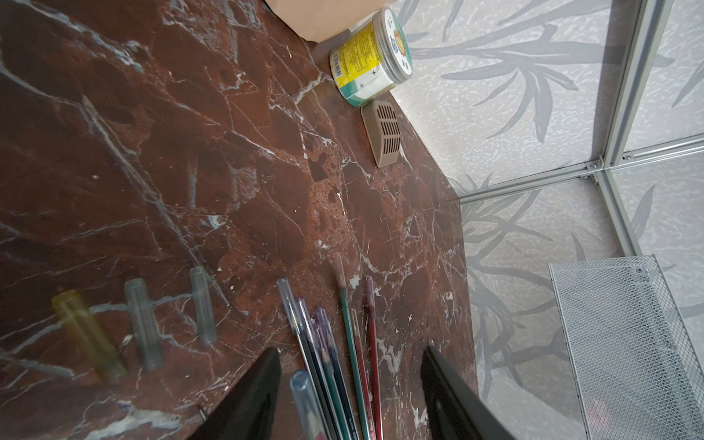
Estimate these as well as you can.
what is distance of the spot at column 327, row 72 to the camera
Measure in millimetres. ~329 mm
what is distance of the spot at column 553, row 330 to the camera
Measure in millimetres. ~642 mm
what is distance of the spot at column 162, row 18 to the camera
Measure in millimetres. ~174 mm
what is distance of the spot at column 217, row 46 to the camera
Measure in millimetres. ~206 mm
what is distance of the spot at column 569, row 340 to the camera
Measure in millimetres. ~533 mm
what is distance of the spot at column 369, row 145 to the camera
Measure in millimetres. ~388 mm
